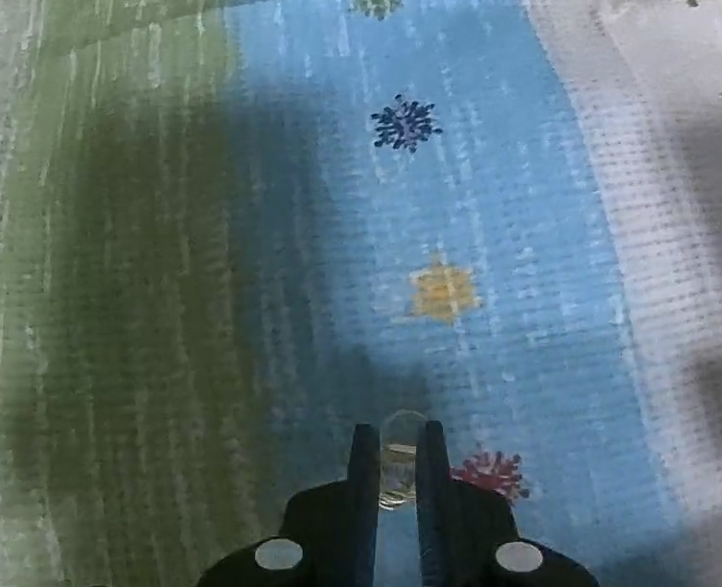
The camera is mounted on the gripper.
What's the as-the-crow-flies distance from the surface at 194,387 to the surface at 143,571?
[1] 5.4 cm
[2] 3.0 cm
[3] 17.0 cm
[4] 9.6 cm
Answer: 1
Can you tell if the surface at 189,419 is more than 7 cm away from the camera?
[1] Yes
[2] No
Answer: 1
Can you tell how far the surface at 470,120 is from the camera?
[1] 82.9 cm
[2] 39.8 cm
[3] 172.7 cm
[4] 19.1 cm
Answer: 4
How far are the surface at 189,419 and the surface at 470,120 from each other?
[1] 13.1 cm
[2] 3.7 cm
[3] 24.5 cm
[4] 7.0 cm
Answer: 1
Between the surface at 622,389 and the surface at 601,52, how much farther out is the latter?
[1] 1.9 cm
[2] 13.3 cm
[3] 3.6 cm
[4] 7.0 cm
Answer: 3
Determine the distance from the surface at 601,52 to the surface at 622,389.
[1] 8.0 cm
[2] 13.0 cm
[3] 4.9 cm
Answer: 2
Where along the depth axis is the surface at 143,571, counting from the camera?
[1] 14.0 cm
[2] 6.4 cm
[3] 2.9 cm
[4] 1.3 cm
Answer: 1
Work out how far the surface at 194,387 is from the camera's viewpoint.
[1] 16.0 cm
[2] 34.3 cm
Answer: 1
